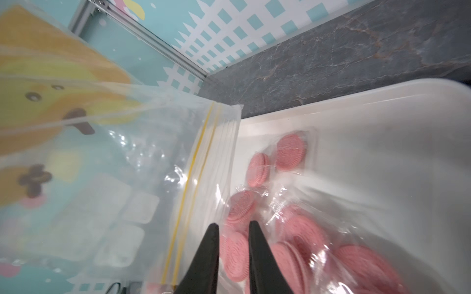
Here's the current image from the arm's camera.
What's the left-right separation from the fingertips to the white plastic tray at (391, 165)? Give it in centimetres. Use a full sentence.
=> The left/right displacement of the white plastic tray at (391, 165) relative to the tool tip is 12.3 centimetres to the right.
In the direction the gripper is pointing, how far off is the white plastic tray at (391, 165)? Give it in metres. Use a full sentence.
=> The along-axis distance from the fingertips to the white plastic tray at (391, 165) works out to 0.045 metres.
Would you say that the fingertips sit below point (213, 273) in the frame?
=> No.
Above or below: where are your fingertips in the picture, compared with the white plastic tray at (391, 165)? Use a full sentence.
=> The fingertips appear below the white plastic tray at (391, 165) in the picture.
